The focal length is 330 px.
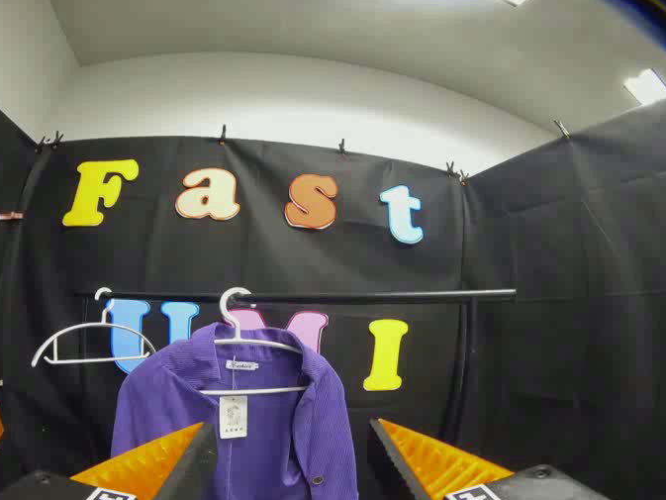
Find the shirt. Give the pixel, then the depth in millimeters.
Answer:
[268,451], 451 millimeters

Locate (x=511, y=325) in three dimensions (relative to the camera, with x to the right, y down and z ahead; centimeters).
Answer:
(70.8, 30.7, 107.2)

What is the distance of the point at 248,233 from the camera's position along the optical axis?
109.0 cm

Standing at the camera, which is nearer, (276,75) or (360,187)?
(360,187)

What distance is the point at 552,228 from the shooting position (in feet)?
3.322

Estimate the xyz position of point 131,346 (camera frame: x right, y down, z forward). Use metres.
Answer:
(-0.653, 0.346, 0.836)

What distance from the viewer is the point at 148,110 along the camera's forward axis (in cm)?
136.3

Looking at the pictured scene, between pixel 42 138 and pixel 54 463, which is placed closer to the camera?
pixel 54 463

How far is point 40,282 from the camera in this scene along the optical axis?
75.9 cm

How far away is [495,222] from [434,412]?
3.160 feet

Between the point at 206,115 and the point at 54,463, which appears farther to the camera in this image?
the point at 206,115

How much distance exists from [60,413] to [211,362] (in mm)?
916

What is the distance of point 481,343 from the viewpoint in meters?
1.170

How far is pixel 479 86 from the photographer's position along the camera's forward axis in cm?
210.7

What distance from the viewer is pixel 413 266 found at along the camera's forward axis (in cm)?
127.9

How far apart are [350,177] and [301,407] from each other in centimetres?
106.4

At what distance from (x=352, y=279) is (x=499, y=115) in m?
2.358

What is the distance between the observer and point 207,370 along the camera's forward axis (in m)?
0.398
